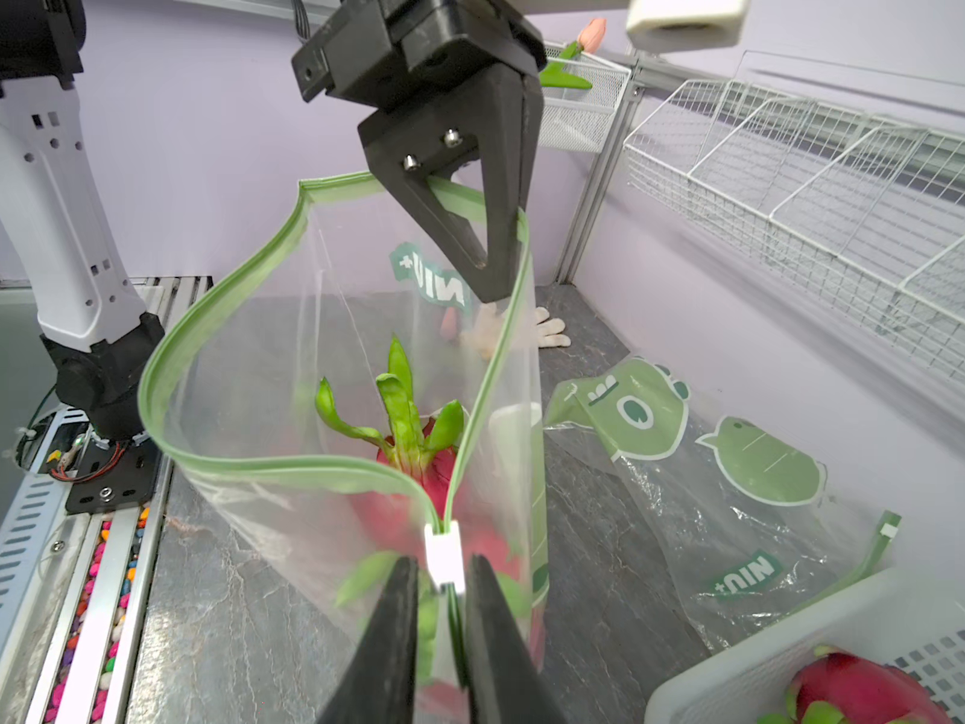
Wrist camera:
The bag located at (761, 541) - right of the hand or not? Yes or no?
yes
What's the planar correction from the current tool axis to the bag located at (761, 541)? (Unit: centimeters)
30 cm right, 23 cm down
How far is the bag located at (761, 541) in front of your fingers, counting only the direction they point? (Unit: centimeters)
21 cm
